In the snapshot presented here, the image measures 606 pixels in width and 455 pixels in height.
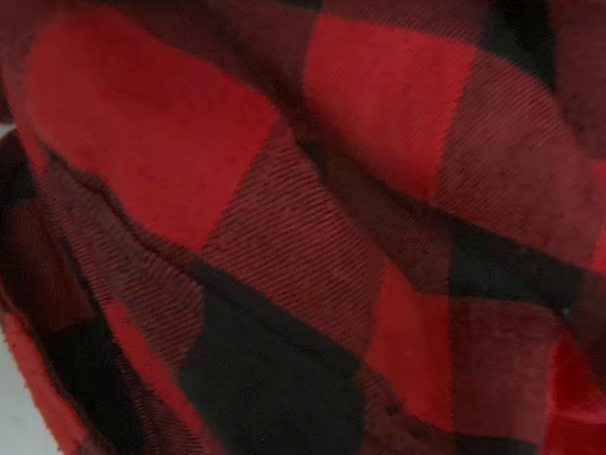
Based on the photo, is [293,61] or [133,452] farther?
[133,452]

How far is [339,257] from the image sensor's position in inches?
3.80

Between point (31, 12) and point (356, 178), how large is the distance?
70 mm

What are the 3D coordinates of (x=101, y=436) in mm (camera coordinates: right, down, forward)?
(-54, 55, 138)

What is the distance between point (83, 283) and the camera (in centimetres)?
15.9

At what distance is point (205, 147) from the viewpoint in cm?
9.2

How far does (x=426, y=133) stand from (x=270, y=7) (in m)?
0.048

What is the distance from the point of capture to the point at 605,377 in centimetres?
10.5

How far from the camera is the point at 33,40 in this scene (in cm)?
9.2

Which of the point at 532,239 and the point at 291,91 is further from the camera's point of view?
the point at 291,91

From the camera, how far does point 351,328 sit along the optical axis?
0.095 m

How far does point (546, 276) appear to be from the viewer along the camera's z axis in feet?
0.322

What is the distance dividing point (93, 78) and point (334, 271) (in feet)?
0.182

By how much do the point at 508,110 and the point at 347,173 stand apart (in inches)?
1.63

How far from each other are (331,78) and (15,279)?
11.3cm

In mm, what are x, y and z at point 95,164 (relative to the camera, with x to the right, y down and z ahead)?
(-37, -11, 94)

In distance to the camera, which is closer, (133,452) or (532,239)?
(532,239)

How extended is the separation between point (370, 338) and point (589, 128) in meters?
0.076

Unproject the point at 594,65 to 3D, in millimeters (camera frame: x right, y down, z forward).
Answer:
(71, -37, 100)

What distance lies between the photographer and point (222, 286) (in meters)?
0.093

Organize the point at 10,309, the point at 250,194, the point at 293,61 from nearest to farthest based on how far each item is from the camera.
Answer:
the point at 250,194
the point at 293,61
the point at 10,309

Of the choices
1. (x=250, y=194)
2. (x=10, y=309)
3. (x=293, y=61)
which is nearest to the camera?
(x=250, y=194)

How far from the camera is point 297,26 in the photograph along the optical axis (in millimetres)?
113
